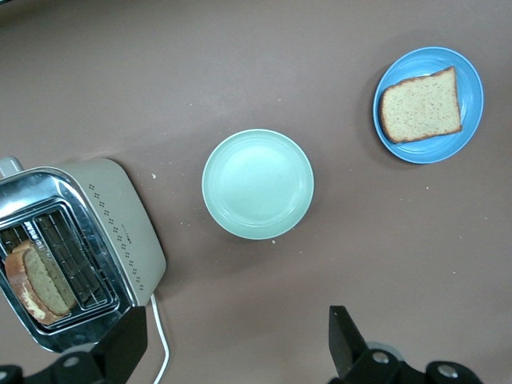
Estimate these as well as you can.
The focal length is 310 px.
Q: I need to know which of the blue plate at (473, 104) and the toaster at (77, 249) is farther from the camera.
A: Probably the blue plate.
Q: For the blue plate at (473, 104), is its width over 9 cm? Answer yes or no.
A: Yes.
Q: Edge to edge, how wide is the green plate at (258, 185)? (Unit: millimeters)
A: Something like 200 mm.
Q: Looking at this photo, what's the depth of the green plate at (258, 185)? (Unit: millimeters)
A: 566 mm from the camera.
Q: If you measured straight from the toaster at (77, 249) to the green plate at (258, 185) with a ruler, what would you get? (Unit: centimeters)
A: About 30.2 cm, straight-line.
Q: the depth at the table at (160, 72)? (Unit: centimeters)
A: Depth: 52.8 cm.
